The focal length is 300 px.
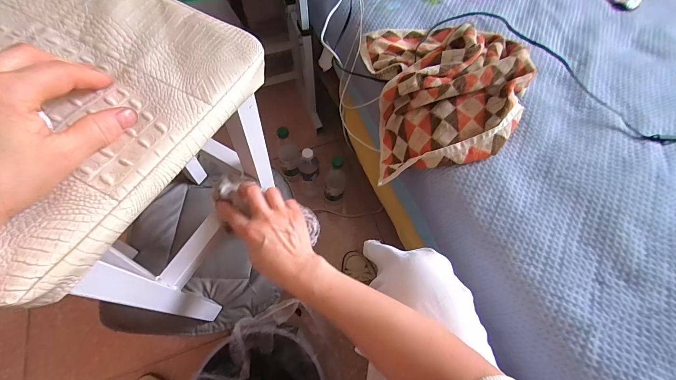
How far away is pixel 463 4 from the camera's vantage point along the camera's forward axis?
2.422ft

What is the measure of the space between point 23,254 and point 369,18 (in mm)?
756

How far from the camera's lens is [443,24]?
0.700 metres

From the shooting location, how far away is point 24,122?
0.613 feet

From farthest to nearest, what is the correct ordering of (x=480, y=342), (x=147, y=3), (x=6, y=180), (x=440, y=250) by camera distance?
(x=440, y=250) → (x=480, y=342) → (x=147, y=3) → (x=6, y=180)

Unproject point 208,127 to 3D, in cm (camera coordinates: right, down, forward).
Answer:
(-11.0, -5.3, 25.6)

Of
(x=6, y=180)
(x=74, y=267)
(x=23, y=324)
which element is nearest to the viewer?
(x=6, y=180)

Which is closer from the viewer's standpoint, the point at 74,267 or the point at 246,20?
the point at 74,267

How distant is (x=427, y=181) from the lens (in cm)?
60.1

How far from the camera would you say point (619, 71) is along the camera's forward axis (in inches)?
25.23

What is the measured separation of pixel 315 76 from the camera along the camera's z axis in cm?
94.7

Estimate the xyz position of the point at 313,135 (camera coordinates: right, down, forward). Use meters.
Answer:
(-0.091, -0.201, 1.113)

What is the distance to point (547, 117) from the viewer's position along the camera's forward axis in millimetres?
573

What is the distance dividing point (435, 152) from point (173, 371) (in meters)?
0.826

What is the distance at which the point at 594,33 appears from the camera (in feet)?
2.258

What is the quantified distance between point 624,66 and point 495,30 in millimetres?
278

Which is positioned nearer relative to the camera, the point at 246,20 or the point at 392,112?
the point at 392,112

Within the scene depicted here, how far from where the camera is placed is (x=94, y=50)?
27.6 cm

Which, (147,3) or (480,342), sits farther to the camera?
(480,342)

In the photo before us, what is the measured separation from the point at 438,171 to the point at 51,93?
0.529 m

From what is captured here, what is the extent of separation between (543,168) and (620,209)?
12.3cm

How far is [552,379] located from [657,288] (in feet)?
0.661

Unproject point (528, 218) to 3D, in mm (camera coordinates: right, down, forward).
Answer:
(310, 47, 493)
